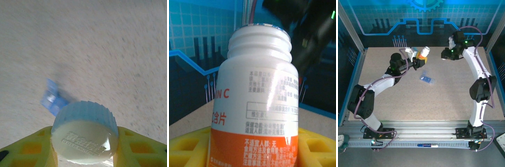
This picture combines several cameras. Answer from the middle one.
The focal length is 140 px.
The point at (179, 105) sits 19.5 inches from the camera.
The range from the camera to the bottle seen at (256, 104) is 2.0 inches.
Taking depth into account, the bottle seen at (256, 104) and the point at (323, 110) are 28.6 inches apart.
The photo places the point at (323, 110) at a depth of 26.6 inches.
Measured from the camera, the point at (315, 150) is 2.8 inches away.
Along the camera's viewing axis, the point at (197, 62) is 20.5 inches out.
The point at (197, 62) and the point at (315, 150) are 20.7 inches apart.
